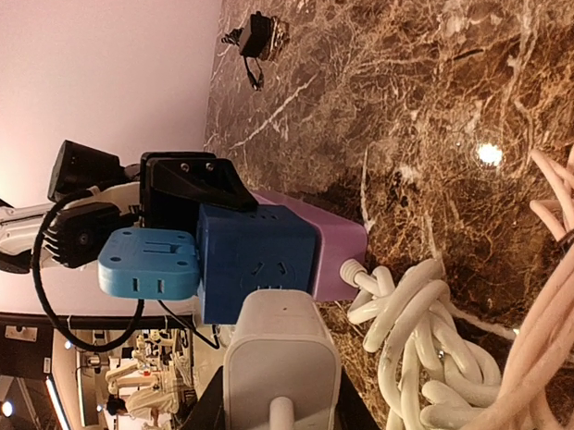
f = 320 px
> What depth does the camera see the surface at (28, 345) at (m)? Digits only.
0.710
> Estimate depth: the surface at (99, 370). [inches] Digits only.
33.7
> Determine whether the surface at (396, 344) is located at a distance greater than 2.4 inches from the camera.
Yes
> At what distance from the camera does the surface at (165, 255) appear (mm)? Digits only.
166
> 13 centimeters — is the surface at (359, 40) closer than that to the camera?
No
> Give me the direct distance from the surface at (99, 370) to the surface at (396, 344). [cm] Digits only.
111.5
